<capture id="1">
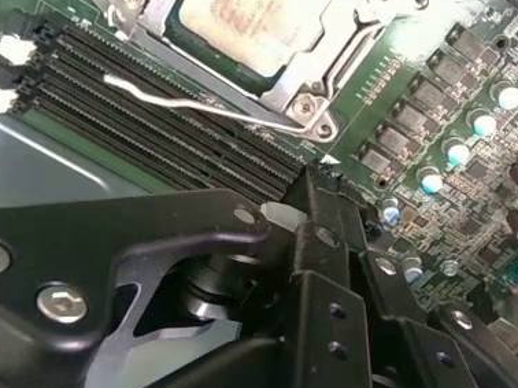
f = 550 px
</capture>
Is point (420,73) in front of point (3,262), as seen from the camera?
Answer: No
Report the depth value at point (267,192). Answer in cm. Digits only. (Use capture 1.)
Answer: 22.2
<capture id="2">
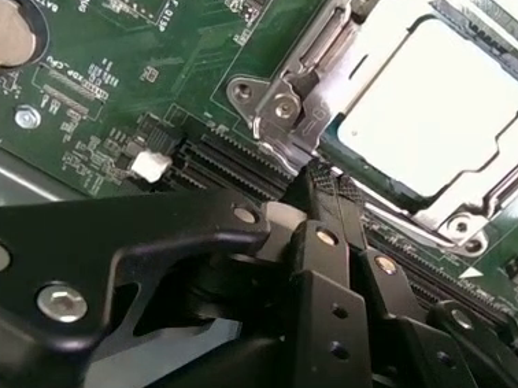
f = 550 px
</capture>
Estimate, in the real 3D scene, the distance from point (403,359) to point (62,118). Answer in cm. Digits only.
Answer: 13.2
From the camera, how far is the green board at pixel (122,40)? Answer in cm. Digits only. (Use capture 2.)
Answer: 16.2
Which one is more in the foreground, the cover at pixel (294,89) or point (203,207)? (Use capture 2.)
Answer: point (203,207)
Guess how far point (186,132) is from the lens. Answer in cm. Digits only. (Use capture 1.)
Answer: 21.2
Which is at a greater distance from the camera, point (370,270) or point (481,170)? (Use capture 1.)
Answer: point (481,170)
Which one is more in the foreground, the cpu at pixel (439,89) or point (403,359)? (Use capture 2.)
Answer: point (403,359)
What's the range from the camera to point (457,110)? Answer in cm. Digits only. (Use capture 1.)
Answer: 19.9
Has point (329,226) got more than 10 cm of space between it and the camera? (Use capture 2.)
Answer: Yes
